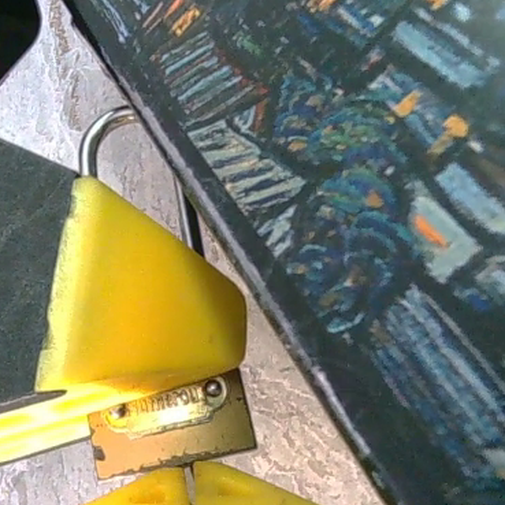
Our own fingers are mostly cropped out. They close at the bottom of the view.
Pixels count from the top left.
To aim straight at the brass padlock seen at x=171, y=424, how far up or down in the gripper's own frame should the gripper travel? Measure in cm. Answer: 0.9 cm up
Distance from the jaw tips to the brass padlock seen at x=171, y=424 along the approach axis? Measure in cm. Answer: Around 0.8 cm
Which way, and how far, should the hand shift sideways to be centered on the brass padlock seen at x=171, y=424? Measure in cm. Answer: 0.4 cm to the left
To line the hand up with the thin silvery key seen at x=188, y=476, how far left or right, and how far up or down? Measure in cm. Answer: 0.1 cm to the left / 0.7 cm up
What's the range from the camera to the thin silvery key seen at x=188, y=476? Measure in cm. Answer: Around 8.7 cm
